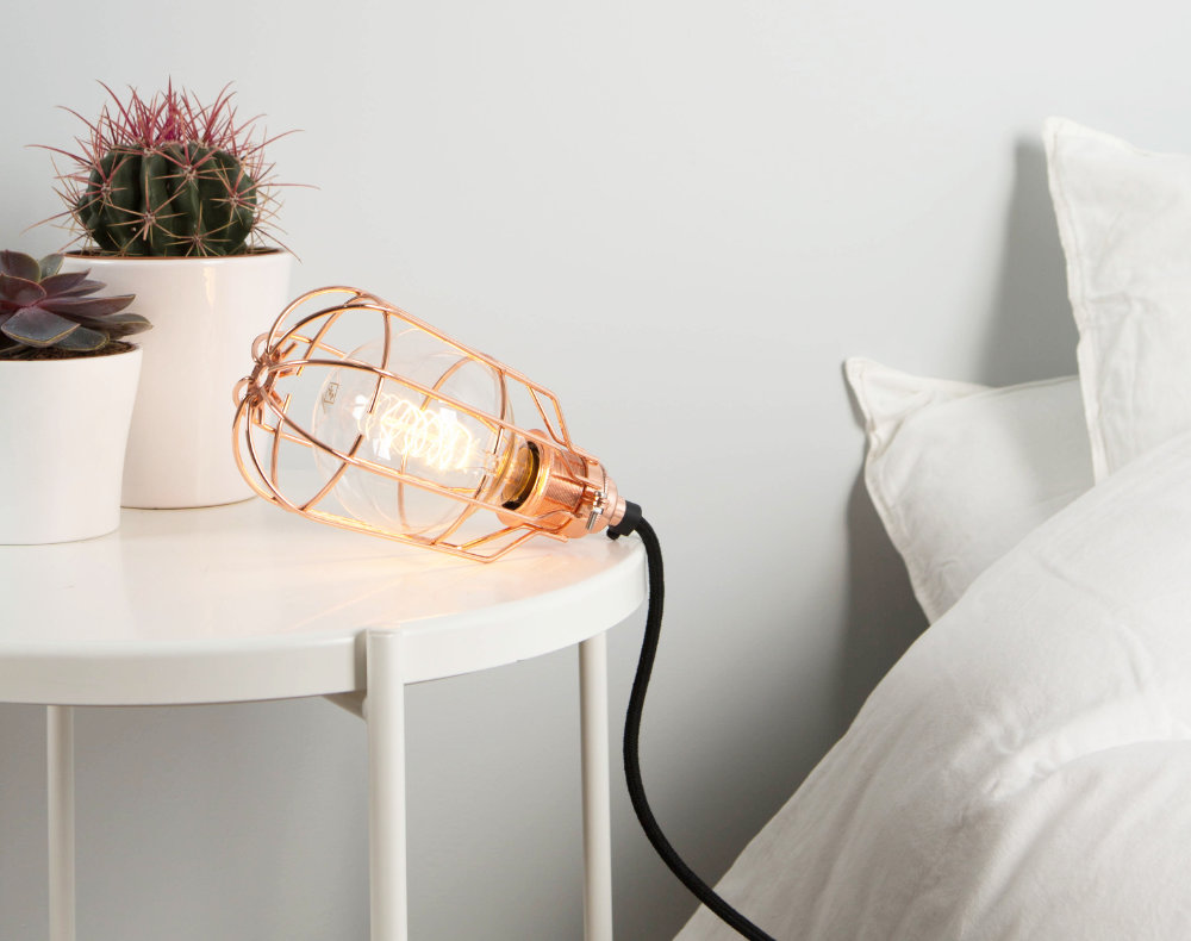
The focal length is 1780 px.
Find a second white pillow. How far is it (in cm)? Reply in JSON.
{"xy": [965, 468], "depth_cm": 128.8}
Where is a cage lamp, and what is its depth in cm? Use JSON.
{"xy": [413, 434], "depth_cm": 90.0}
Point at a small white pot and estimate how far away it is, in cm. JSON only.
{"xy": [192, 366], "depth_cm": 99.6}
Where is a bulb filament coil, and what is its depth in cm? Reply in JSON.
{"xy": [416, 432], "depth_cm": 90.1}
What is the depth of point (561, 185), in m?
1.226
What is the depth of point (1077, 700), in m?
0.956
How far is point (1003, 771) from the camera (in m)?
0.950
